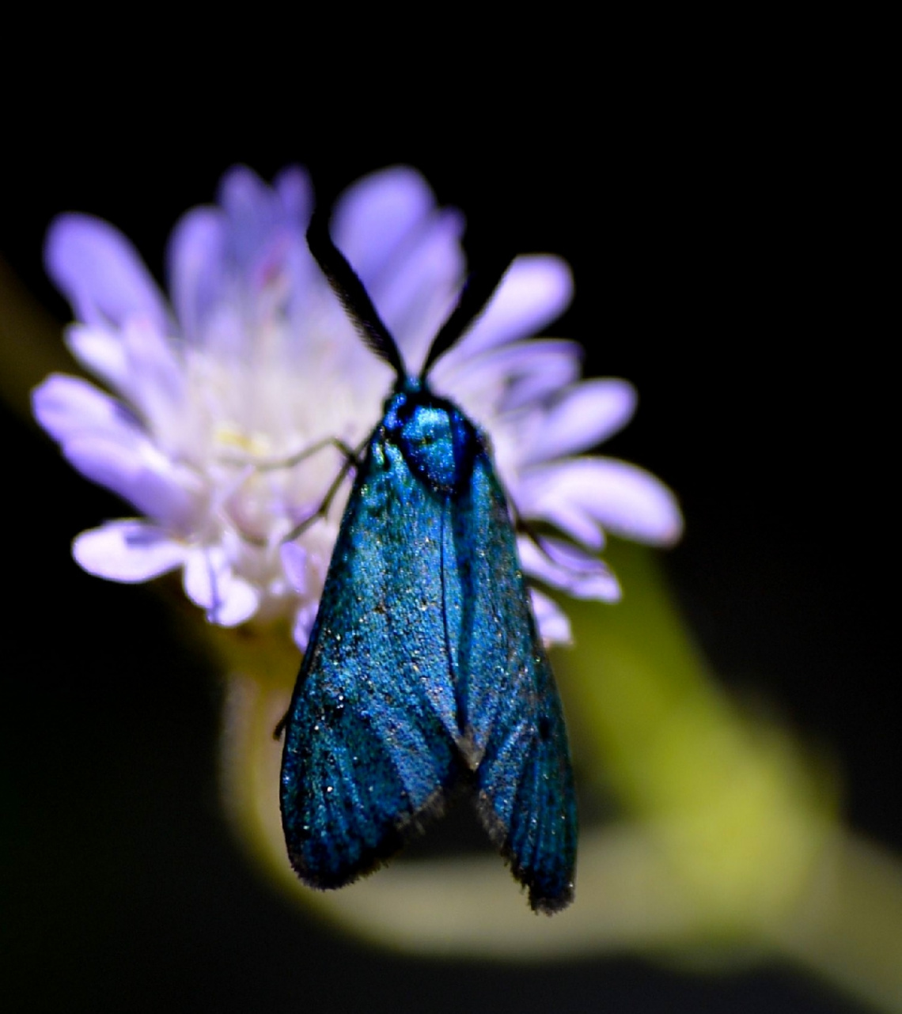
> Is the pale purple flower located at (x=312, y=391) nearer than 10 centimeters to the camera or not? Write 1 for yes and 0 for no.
1
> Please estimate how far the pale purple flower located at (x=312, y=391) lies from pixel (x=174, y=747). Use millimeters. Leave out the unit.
18
